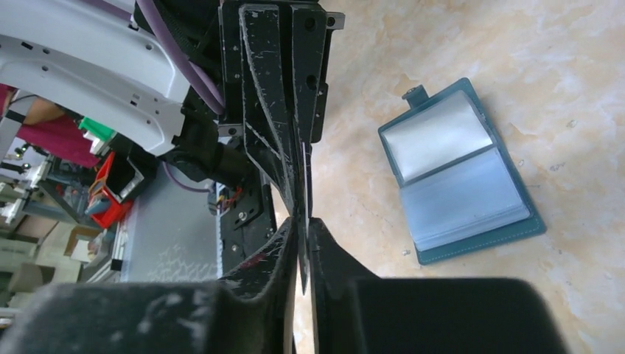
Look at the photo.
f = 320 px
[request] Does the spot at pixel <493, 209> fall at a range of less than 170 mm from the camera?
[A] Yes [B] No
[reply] B
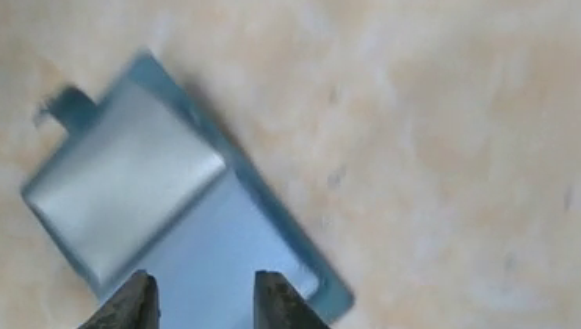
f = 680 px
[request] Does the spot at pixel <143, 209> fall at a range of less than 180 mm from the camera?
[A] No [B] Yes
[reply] A
